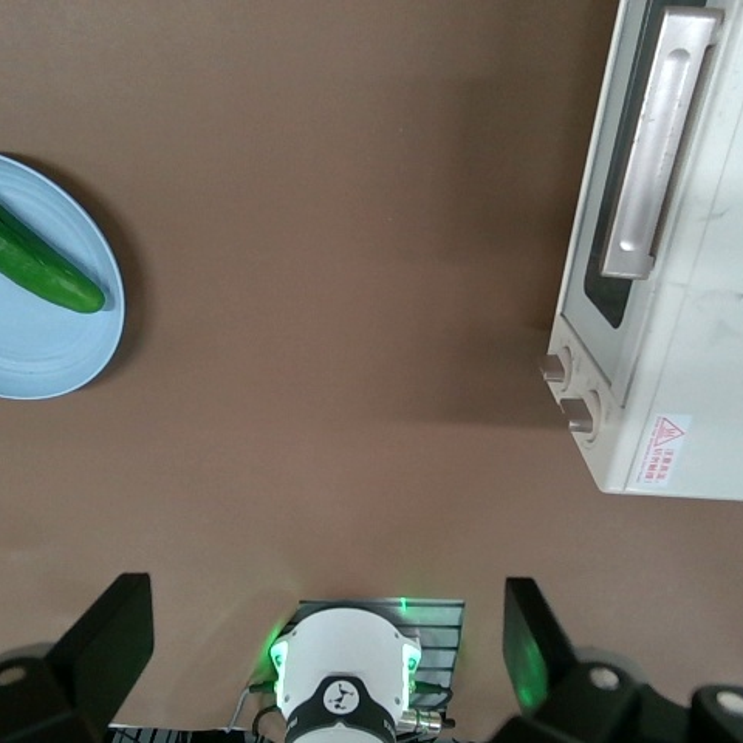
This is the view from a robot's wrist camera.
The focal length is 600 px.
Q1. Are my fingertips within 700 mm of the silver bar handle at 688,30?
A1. Yes.

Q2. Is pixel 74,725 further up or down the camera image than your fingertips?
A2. Down.

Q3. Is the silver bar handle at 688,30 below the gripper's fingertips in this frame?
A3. No.

